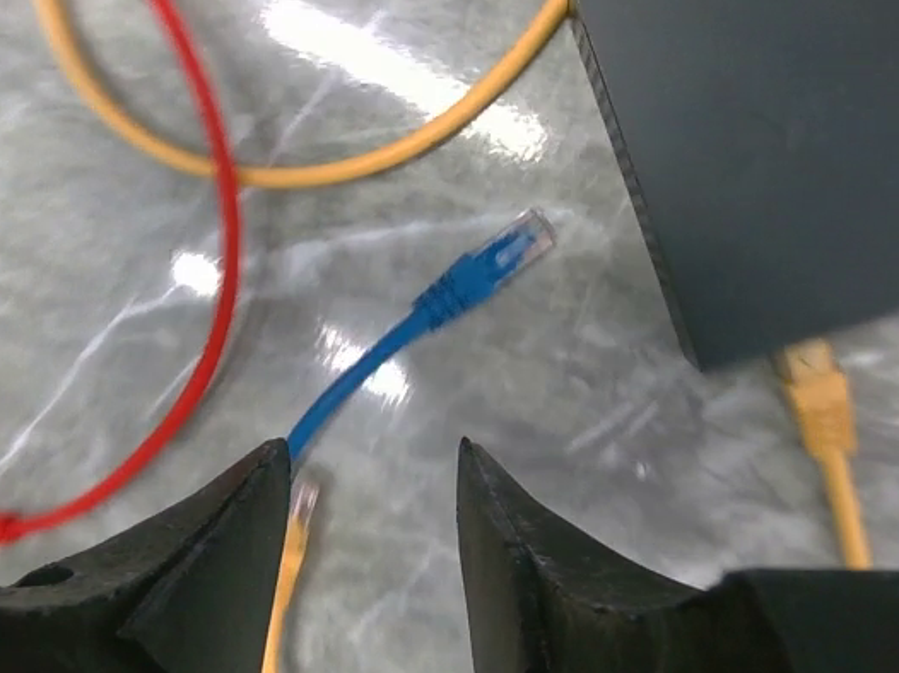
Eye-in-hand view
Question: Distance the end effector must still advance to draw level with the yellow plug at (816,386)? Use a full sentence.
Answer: Along where the gripper points, the separation between its tips and the yellow plug at (816,386) is 1.0 in.

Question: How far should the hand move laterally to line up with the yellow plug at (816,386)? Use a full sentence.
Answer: To line the gripper up with the yellow plug at (816,386), it needs to move 4.4 in to the right.

